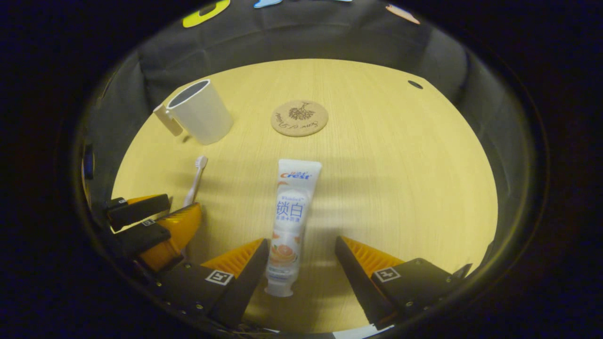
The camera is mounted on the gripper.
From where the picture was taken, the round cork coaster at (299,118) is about 24 cm away.
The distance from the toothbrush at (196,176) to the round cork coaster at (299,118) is 20 cm.
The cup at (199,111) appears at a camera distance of 16 cm.
